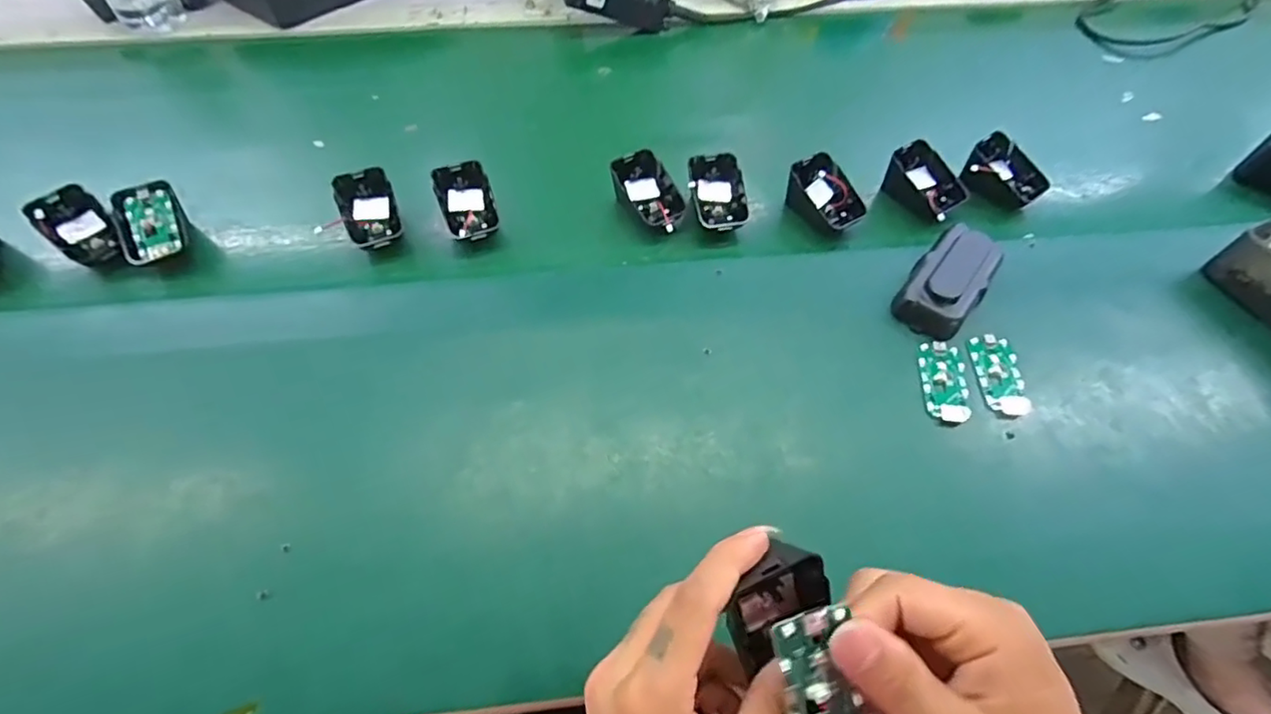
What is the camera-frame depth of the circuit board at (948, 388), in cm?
41.4
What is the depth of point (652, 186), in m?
0.48
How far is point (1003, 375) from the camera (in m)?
0.42
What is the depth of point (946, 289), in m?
0.43
